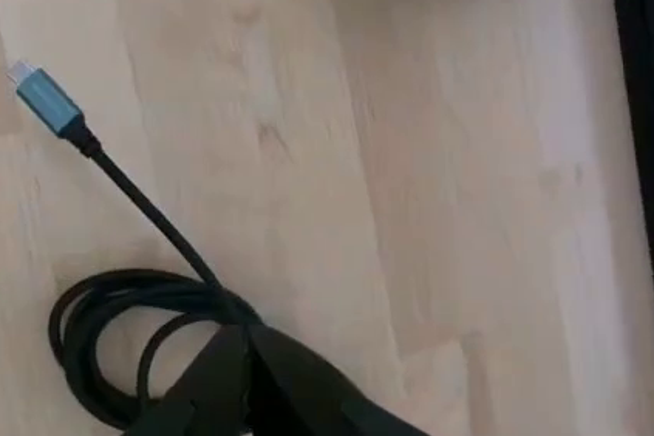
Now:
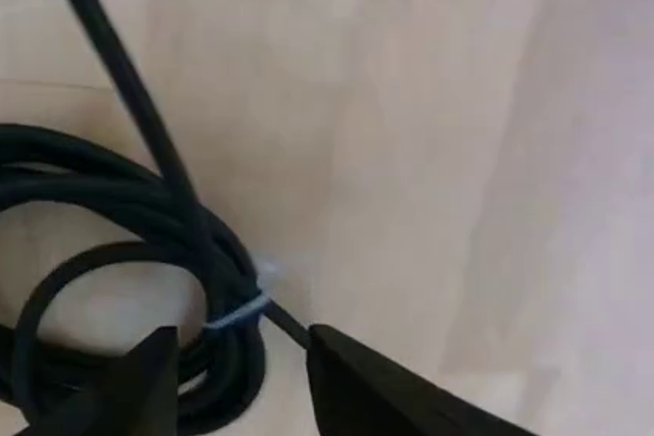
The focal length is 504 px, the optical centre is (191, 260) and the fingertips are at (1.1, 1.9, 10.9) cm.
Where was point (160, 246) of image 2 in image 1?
[197, 313]
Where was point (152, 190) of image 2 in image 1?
[189, 286]
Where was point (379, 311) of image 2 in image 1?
[342, 319]
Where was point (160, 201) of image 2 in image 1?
[194, 286]
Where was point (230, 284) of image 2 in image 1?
[245, 321]
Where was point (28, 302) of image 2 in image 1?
[136, 370]
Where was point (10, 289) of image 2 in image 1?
[122, 369]
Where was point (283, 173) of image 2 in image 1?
[257, 257]
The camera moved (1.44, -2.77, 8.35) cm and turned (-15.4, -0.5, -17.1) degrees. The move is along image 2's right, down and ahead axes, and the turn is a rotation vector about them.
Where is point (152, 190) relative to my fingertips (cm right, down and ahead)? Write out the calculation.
Same point in image 1: (189, 286)
Lens distortion: small
Without the rotation = (189, 286) rotated by (15.4, 0.5, 17.1) degrees = (206, 150)
Shift in x = 206 − 152 = 54 px
Pixels from centre = 206 − 191 = 15 px
Depth = (focal length × move right − pixels from centre × move ahead) / shift = (504 × 1.44 − 15 × 8.35) / 54 = (725.76 − 125.25) / 54 = 600.51 / 54 = 11.1 cm
Right of the camera = (x − centre x) × depth / focal length = (152 − 191) × 11.1 / 504 = -0.9 cm
Down from the camera = (y − centre y) × depth / focal length = (190 − 260) × 11.1 / 504 = -1.5 cm
From the fingertips = (right, down, depth) − fingertips = (-0.9, -1.5, 11.1) − (1.1, 1.9, 10.9) = (-2.0, -3.4, 0.2) cm
Between the fingers? no
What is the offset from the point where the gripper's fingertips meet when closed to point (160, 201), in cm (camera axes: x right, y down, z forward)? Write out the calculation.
Same point in image 1: (194, 286)
Lens distortion: small
Without the rotation = (194, 286) rotated by (15.4, 0.5, 17.1) degrees = (211, 151)
Shift in x = 211 − 160 = 51 px
Pixels from centre = 211 − 191 = 20 px
Depth = (focal length × move right − pixels from centre × move ahead) / shift = (504 × 1.44 − 20 × 8.35) / 51 = (725.76 − 167) / 51 = 558.76 / 51 = 11.0 cm
Right of the camera = (x − centre x) × depth / focal length = (160 − 191) × 11.0 / 504 = -0.7 cm
Down from the camera = (y − centre y) × depth / focal length = (201 − 260) × 11.0 / 504 = -1.3 cm
From the fingertips = (right, down, depth) − fingertips = (-0.7, -1.3, 11.0) − (1.1, 1.9, 10.9) = (-1.8, -3.2, 0.1) cm
Between the fingers? no
